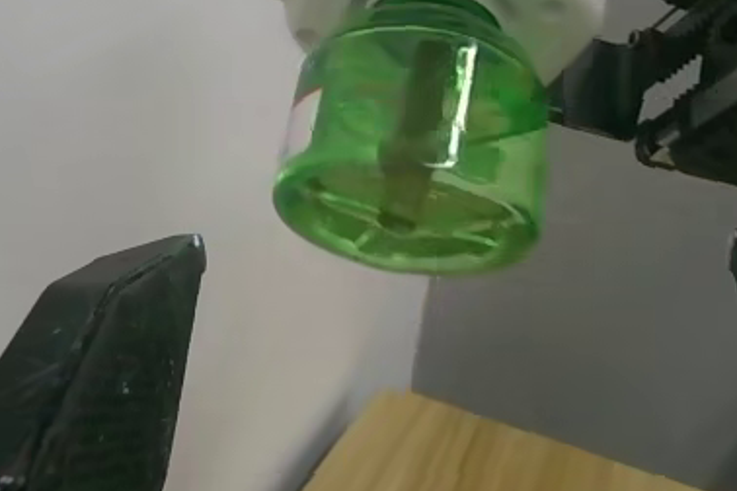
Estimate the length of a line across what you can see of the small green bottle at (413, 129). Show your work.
True span: about 3.9 cm
Edge pixels: (292, 119), (542, 141)
Span in the image = sqrt((542 - 292)^2 + (141 - 119)^2) = 251 px
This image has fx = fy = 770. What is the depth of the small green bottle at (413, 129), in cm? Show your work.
Distance from the camera = focal length * true span / span in the image = 770 * 3.9 / 251 = 12.0 cm
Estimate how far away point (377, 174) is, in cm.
11.1
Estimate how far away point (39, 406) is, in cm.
6.3
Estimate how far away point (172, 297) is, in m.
0.090
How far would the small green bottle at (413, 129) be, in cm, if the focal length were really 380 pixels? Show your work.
Distance from the camera = focal length * true span / span in the image = 380 * 3.9 / 251 = 5.9 cm
